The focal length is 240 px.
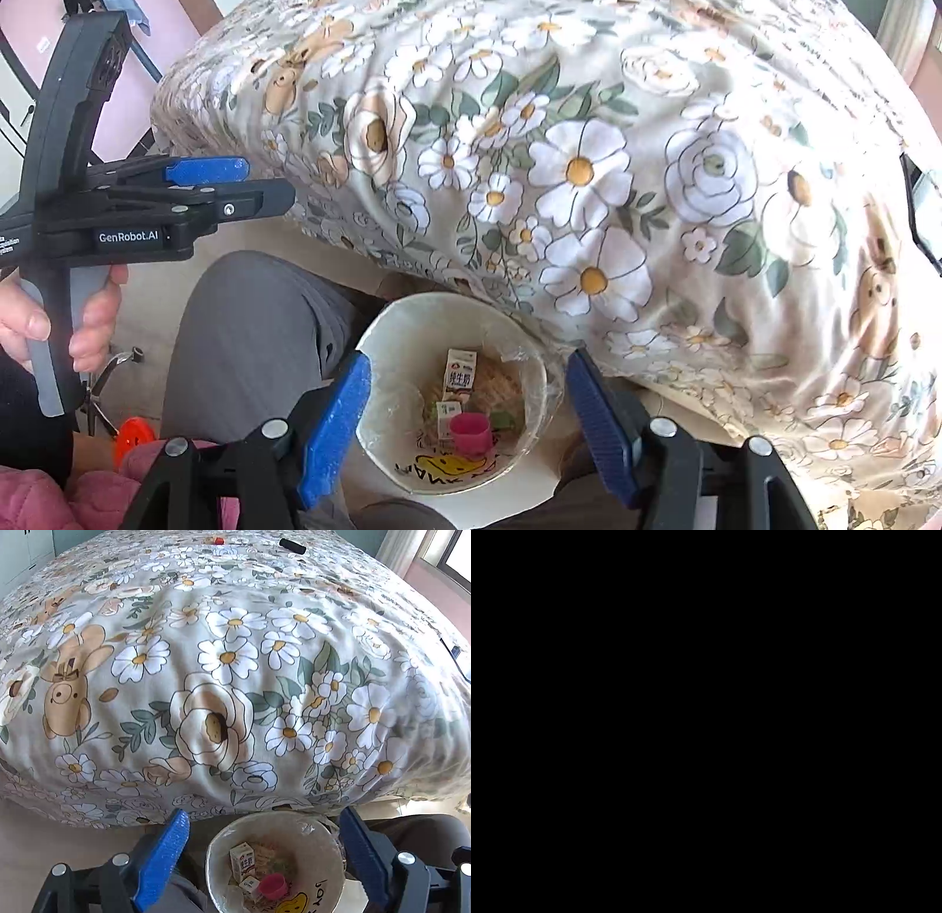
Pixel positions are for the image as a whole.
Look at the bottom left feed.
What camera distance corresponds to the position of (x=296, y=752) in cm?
23.7

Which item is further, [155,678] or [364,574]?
[364,574]

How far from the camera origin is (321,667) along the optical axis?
243mm

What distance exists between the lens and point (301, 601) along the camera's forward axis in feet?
1.085

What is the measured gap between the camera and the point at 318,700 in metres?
0.234

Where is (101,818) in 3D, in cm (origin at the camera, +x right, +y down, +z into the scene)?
(-22.6, 14.7, 32.1)

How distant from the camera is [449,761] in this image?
0.248 m

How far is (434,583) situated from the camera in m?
1.050

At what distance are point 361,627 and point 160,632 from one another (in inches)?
10.60

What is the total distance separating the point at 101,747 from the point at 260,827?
351 mm

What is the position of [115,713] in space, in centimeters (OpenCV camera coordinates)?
(-11.5, -1.0, 20.6)

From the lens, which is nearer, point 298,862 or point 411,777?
point 411,777

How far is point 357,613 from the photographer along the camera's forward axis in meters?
0.332

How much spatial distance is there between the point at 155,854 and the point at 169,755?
0.486 ft

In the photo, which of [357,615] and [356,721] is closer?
[356,721]

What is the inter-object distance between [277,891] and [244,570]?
72.9cm

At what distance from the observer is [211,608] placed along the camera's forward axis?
0.283 m
